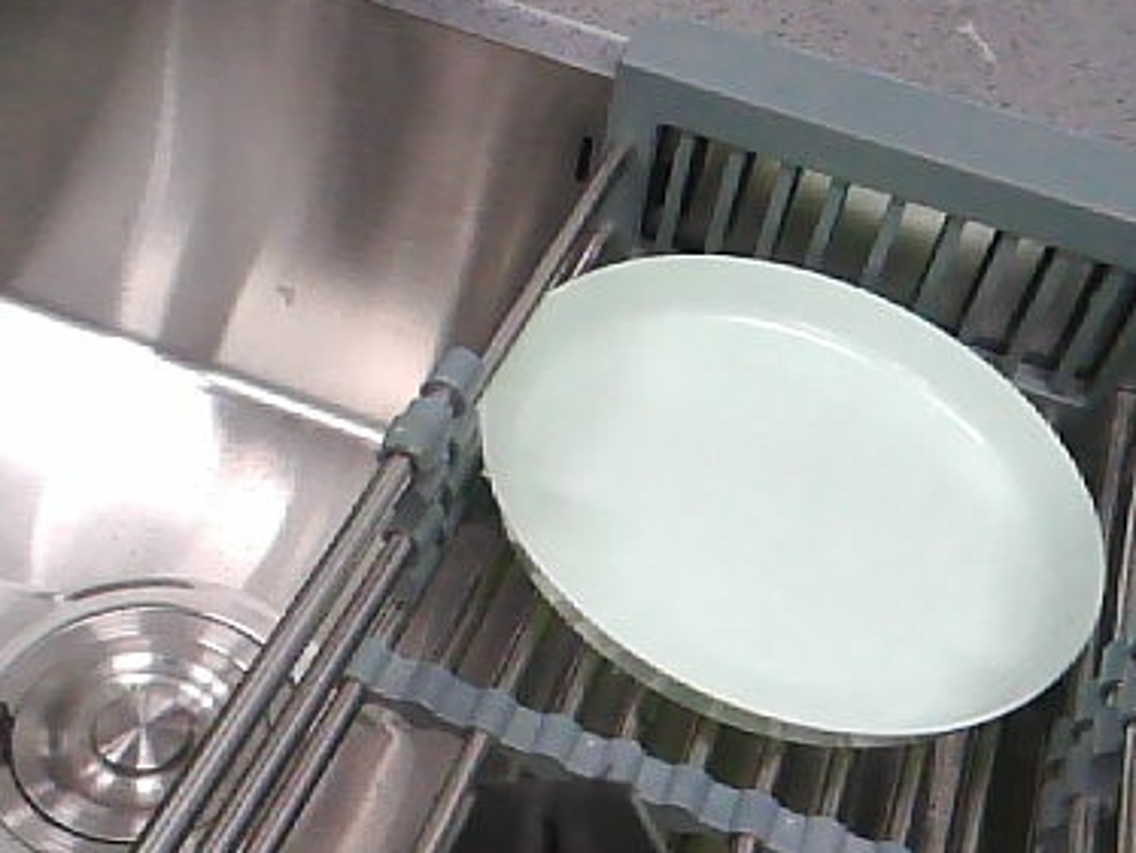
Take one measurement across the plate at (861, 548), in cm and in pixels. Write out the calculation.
True size ≈ 16.5 cm
Opposite edges: (518, 342), (1062, 668)
Size in pixels = √((1062 - 518)² + (668 - 342)²) = 634 px
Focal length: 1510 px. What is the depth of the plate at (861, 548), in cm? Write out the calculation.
Distance = focal length · true size / size in pixels = 1510 · 16.5 / 634 = 39.3 cm
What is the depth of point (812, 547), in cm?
41.6
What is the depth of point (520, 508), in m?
0.387
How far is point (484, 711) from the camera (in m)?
0.369
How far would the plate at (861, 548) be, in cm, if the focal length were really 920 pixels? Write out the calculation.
Distance = focal length · true size / size in pixels = 920 · 16.5 / 634 = 23.9 cm
